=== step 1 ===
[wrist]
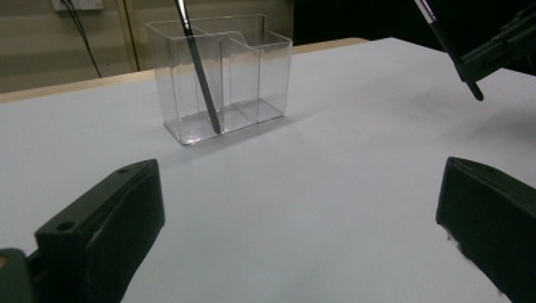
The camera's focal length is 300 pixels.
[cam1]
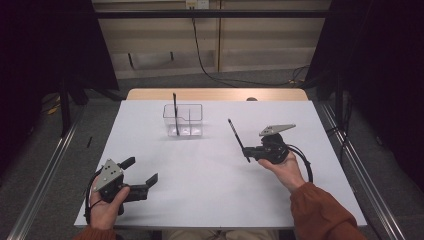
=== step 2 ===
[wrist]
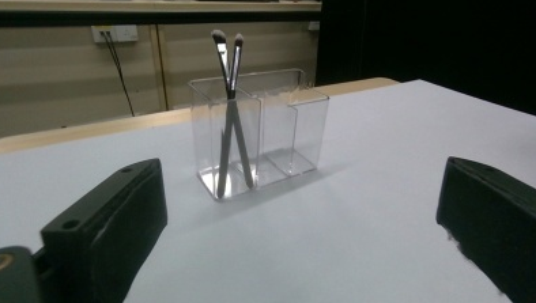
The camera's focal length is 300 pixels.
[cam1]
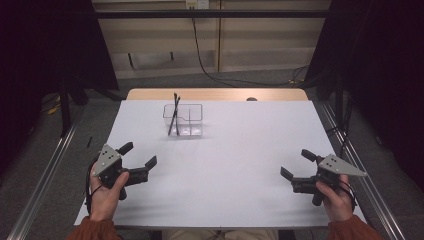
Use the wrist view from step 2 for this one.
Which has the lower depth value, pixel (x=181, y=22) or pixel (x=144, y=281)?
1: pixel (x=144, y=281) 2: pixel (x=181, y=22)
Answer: 1
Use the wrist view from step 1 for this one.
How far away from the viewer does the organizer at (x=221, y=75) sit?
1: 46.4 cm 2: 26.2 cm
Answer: 2
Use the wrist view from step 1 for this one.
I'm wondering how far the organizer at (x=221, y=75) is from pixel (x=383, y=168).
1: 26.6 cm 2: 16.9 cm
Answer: 2
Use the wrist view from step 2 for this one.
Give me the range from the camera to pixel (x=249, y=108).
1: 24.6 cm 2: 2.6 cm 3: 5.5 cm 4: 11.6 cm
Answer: 1
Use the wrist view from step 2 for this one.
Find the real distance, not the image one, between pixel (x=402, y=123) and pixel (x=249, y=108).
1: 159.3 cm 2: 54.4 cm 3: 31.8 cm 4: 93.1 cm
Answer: 3
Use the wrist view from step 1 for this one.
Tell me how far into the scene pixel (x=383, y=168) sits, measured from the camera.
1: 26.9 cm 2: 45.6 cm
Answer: 1
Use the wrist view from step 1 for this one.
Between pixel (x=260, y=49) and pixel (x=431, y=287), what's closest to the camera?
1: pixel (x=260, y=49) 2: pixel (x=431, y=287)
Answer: 2
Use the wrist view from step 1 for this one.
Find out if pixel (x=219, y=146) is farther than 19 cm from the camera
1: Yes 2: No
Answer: 1
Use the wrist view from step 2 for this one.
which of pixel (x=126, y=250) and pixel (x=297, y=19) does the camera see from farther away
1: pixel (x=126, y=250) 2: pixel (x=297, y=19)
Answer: 2
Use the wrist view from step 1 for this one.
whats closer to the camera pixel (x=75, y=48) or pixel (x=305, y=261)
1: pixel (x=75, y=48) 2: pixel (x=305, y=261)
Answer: 2
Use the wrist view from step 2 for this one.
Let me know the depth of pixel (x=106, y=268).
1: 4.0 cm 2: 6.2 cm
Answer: 2
